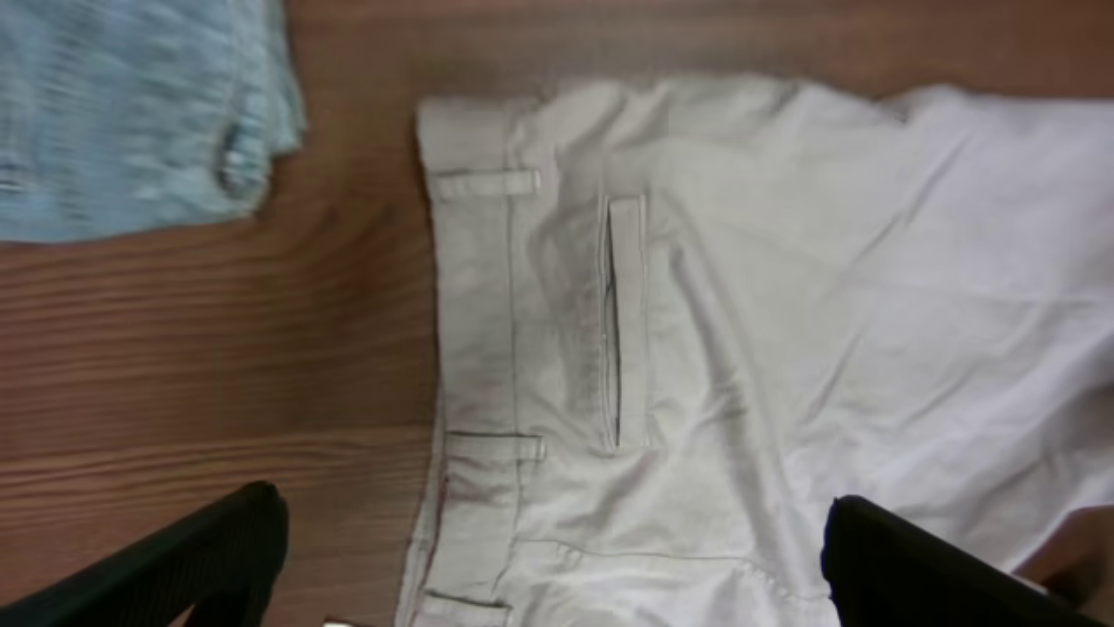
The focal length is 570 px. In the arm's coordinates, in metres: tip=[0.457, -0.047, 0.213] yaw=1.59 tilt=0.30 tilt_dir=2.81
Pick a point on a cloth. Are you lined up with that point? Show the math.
Cloth: at (152, 101)
Spot straight below the gripper: (515, 308)
Error right in the picture ~ -0.154 m
Error up in the picture ~ 0.096 m
Picture right, in the arm's axes = (cos(yaw), sin(yaw)) = (cos(1.59), sin(1.59)) = (-0.019, 1.000)
Picture up, in the arm's axes = (-sin(yaw), cos(yaw)) = (-1.000, -0.019)
Move = error right * picture right + error up * picture up = -0.154 * (-0.019, 1.000) + 0.096 * (-1.000, -0.019) = (-0.093, -0.156) m
Target = tip + move = (0.457, -0.047) + (-0.093, -0.156) = (0.364, -0.203) m
Length of the move = sqrt((-0.093)**2 + (-0.156)**2) = 0.182 m
Lined up (within 0.02 m)? 0.182 >= 0.02, so no
